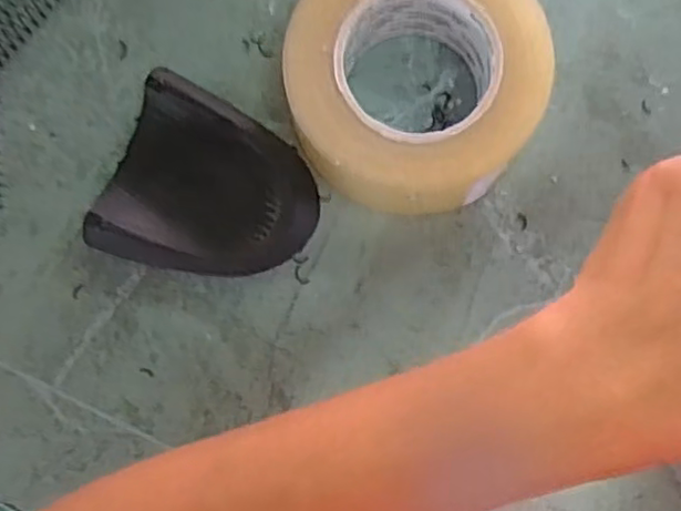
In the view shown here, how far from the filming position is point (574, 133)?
15.83 inches

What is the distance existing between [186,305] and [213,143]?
8.8 centimetres

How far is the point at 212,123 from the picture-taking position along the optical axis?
378 mm

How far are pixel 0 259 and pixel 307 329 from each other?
0.571ft

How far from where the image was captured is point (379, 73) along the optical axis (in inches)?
16.18

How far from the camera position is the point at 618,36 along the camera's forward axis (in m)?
0.413

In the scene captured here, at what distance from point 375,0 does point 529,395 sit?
0.252m

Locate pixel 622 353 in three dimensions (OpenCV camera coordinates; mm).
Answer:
(71, 25, 183)

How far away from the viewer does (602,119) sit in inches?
15.90

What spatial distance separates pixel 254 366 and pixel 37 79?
0.209 metres

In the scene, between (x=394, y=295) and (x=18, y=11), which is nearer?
(x=394, y=295)

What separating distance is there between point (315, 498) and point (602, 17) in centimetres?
33.2

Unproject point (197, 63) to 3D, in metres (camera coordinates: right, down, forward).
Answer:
(-0.082, -0.109, 0.418)

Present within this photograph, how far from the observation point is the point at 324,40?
36.1cm

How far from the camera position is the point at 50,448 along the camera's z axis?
0.377 m

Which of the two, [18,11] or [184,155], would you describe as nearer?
[184,155]

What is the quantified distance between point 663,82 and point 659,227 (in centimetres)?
24.9

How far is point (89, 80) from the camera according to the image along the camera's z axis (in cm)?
41.9

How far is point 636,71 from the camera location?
40.9 centimetres

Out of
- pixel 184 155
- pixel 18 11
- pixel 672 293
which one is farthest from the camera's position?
pixel 18 11

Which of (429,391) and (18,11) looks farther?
(18,11)

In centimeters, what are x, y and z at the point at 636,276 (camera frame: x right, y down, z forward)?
(7.8, 0.6, 19.1)

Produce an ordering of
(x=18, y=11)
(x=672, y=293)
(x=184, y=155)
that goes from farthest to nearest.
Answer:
(x=18, y=11) > (x=184, y=155) > (x=672, y=293)
